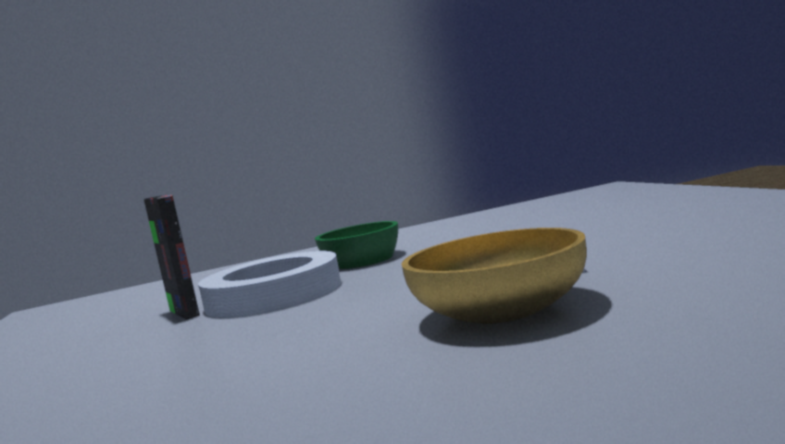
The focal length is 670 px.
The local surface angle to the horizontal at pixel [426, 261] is 85 deg.
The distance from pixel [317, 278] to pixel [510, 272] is 9 in.
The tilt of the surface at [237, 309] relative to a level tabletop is 90 deg.
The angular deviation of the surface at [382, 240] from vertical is 15 deg.
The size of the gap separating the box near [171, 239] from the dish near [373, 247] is 5 in.
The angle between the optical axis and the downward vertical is 83 deg.
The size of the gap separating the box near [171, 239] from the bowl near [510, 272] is 8 in.
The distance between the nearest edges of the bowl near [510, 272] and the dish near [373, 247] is 7 in.
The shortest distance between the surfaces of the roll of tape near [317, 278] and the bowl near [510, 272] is 5 in.
